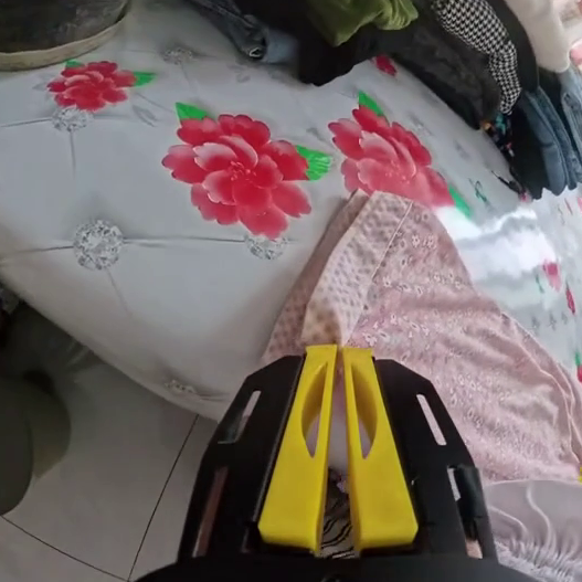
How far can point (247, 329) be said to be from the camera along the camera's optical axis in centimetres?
21.2

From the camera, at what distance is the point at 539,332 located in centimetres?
44.5

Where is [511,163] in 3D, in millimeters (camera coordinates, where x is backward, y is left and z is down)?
(-615, -515, -337)

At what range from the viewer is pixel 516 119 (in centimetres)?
54.6

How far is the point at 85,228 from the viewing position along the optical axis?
7.23 inches

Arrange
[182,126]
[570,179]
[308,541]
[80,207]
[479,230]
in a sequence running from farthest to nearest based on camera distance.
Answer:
1. [570,179]
2. [479,230]
3. [182,126]
4. [80,207]
5. [308,541]

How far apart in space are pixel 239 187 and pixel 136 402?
83.4cm

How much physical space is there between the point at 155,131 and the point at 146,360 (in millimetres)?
174

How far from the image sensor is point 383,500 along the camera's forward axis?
5.8 cm

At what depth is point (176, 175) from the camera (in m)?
0.222

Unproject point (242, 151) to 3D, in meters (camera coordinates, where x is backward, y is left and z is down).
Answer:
(-0.260, 0.044, -0.120)

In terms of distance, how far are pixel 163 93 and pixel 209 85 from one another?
0.046 metres

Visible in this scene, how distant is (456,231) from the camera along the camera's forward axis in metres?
0.378

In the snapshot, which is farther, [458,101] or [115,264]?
[458,101]

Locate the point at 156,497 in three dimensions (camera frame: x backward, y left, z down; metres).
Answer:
(-0.764, 0.433, 0.587)

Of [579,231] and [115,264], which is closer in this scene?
[115,264]

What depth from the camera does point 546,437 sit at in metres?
0.344

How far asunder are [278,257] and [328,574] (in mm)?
213

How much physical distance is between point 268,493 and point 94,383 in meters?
0.959

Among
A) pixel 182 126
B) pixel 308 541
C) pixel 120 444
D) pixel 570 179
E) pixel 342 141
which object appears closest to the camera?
pixel 308 541

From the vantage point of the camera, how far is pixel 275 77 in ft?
1.016

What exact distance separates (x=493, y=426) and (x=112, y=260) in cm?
39.7

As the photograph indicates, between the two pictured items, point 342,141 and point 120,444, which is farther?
point 120,444
